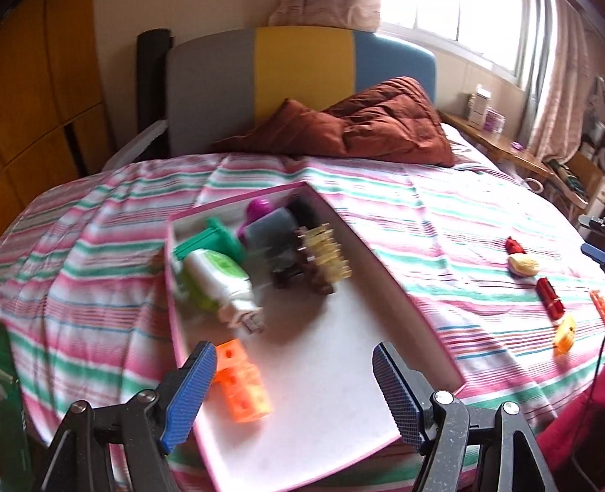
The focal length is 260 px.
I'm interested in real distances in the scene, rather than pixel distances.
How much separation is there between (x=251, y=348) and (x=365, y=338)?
9.4cm

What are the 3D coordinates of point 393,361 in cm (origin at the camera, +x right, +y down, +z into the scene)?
(3.6, 4.4, 8.8)

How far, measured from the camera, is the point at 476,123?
91.9 cm

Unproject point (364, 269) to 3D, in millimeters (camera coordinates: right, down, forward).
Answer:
(61, 23, 248)

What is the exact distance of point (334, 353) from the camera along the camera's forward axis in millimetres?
189

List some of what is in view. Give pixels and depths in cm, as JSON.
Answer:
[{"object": "pink tray", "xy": [329, 384], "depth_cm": 16.9}]

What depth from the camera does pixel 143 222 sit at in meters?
0.32

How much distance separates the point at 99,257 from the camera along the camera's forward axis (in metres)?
0.27

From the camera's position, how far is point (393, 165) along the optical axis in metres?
0.47

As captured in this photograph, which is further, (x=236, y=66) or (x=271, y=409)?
(x=236, y=66)

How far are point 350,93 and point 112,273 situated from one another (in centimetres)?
94.5

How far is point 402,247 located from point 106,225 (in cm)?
43.0

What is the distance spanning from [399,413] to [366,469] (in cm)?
10.8

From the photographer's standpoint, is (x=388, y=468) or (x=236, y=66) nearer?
(x=388, y=468)

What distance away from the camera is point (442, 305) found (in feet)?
0.75

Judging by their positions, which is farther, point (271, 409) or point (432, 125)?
point (432, 125)

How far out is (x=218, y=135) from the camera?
35.71 inches

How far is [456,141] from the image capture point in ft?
2.02
